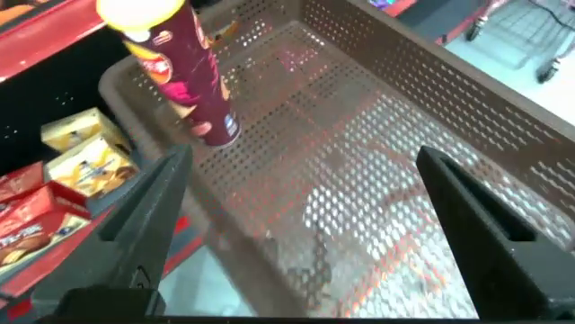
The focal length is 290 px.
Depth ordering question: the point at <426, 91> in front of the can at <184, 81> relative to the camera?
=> No
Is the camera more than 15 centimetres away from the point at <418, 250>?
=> Yes
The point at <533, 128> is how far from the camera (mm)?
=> Approximately 327 millimetres.
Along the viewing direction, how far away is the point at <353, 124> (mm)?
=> It's 435 millimetres away.
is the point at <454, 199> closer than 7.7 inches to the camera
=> Yes
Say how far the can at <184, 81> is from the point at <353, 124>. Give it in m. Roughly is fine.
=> About 0.25 metres, straight-line.
